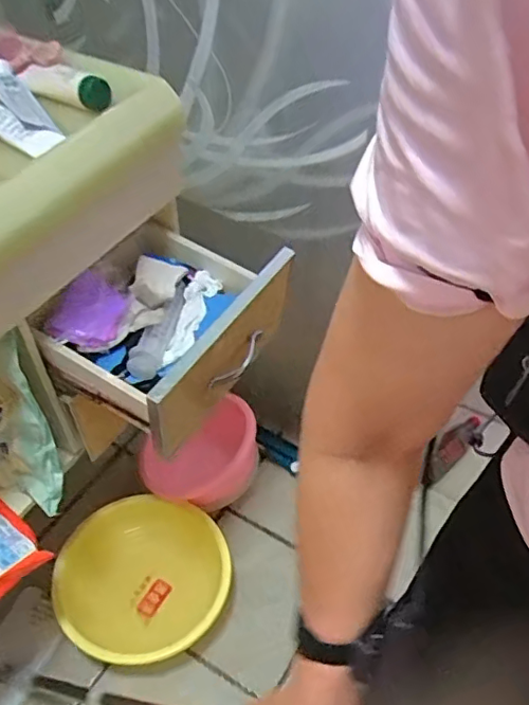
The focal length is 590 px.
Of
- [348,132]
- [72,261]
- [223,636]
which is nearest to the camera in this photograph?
[72,261]

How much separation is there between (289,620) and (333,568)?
0.830 metres

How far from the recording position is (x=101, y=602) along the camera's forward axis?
1085 millimetres

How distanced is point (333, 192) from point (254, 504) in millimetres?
686

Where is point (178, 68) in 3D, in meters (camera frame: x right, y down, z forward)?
(-0.143, -0.462, 1.050)

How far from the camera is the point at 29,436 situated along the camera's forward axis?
2.657 feet

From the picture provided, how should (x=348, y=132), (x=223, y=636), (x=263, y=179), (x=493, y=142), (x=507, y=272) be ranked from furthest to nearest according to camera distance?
(x=223, y=636)
(x=263, y=179)
(x=348, y=132)
(x=507, y=272)
(x=493, y=142)

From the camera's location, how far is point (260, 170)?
96.0cm

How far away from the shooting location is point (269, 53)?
906 mm

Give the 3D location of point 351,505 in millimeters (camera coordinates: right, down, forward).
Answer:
(54, 95, 353)

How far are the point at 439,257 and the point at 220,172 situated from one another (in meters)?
0.829

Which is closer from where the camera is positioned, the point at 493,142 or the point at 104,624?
the point at 493,142

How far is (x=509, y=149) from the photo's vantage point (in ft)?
0.578

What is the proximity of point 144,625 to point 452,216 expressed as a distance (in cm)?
110.4

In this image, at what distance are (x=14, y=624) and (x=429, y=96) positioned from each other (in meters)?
1.214

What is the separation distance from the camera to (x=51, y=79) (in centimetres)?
80.2

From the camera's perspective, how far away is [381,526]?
14.24 inches

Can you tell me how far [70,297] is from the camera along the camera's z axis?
825 millimetres

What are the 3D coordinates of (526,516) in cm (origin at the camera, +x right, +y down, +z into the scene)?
(19.3, 12.1, 42.2)

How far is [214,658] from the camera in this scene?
1038mm

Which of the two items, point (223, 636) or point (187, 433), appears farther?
point (223, 636)

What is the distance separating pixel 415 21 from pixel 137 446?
1.256 m

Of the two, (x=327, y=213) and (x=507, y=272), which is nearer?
(x=507, y=272)
